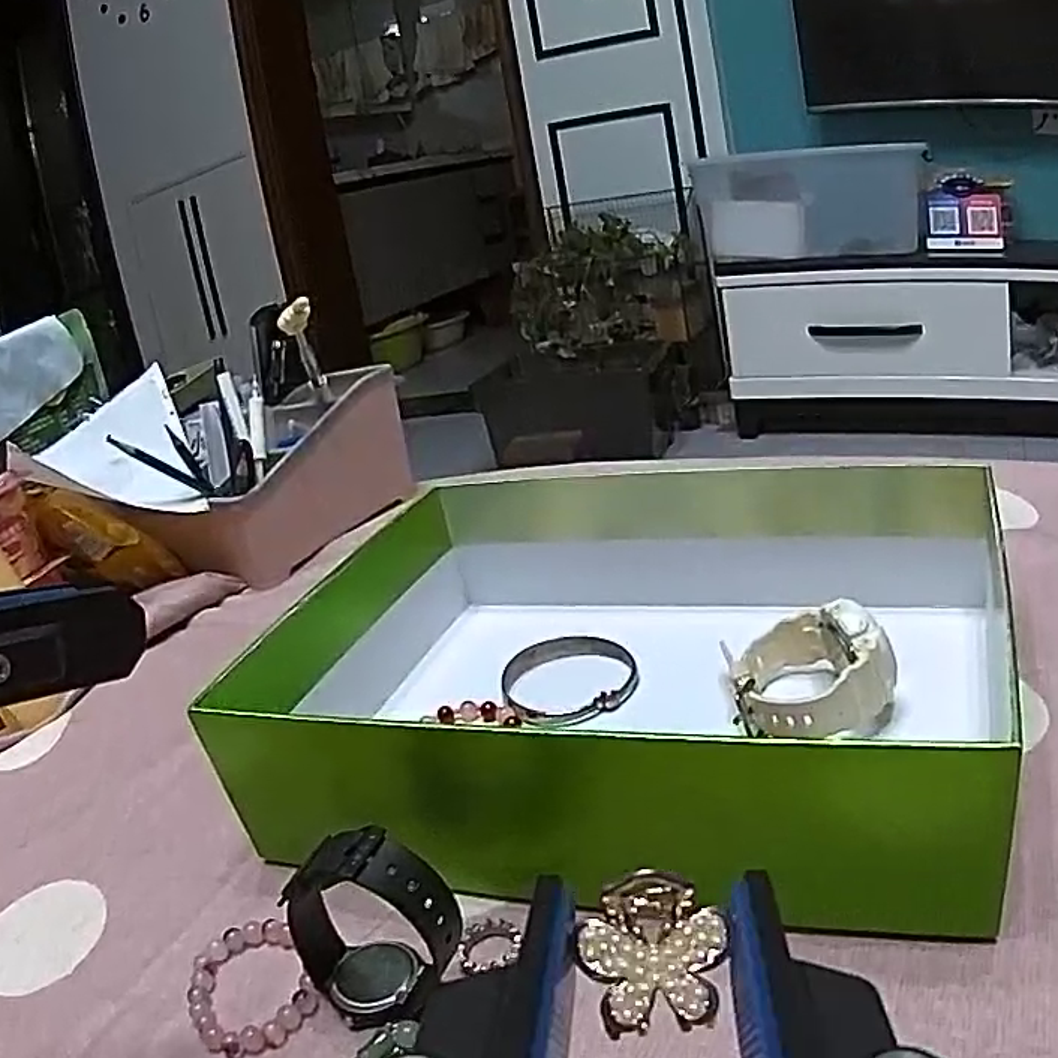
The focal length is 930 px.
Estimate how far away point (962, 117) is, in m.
1.71
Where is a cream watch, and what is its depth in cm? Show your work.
Location: (833, 637)
Endpoints: (728, 676), (897, 664)
Apparent size = √((897 - 728)² + (676 - 664)²) = 169 px
True size ≈ 6.6 cm
Distance = focal length · true size / apparent size = 930 · 6.6 / 169 = 36.3 cm
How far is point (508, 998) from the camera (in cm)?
9.6
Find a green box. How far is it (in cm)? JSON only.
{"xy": [892, 833], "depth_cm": 24.3}
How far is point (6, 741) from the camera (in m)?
0.45
